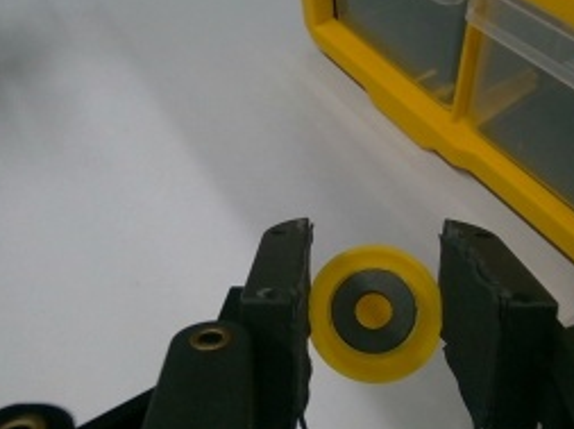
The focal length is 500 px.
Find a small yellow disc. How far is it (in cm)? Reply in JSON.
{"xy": [384, 307], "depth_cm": 8.8}
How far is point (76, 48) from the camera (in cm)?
37.5
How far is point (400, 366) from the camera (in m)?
0.087
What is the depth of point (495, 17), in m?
0.194
